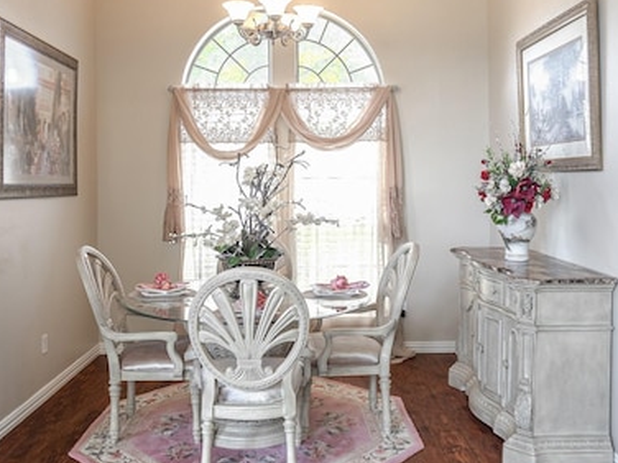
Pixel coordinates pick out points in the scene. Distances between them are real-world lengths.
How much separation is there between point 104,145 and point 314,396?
259 centimetres

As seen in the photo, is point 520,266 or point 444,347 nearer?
point 520,266

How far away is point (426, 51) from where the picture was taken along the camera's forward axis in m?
4.55

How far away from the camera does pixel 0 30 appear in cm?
296

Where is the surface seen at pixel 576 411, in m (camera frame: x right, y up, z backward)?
(1.28, -0.86, -2.78)

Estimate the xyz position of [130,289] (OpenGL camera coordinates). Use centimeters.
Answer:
(-144, -46, -455)

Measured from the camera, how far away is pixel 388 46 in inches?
179

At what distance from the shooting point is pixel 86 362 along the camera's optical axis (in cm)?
435

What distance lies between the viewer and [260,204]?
2.95 m

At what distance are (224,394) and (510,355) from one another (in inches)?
56.8

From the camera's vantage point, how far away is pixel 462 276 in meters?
3.72

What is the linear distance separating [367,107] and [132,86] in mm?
1926

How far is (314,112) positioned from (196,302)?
251 cm

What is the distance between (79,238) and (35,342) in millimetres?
945

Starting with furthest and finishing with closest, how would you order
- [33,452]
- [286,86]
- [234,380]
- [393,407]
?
[286,86]
[393,407]
[33,452]
[234,380]

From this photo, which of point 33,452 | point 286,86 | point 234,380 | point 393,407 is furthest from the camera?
point 286,86

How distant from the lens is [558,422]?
9.14ft

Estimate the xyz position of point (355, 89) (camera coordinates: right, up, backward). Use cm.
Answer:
(38, 115, -450)

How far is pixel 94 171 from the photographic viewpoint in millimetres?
4493

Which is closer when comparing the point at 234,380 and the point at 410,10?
the point at 234,380

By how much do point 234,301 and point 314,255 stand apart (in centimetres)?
184

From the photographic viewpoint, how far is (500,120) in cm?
431
